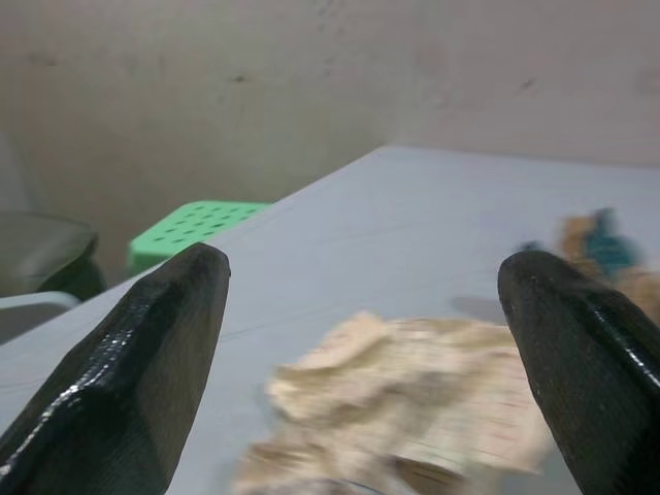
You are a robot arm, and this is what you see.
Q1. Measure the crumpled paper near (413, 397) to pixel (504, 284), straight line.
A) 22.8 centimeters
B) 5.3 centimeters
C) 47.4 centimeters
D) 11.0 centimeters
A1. D) 11.0 centimeters

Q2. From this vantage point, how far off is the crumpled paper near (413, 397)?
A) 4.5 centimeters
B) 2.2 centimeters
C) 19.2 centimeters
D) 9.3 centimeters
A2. C) 19.2 centimeters

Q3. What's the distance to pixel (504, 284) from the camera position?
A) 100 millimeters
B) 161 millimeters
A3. A) 100 millimeters

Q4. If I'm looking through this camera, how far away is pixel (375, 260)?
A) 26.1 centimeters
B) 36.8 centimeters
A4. B) 36.8 centimeters

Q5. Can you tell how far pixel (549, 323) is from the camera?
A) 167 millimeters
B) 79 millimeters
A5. B) 79 millimeters

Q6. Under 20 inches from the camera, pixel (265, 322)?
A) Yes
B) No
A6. A) Yes

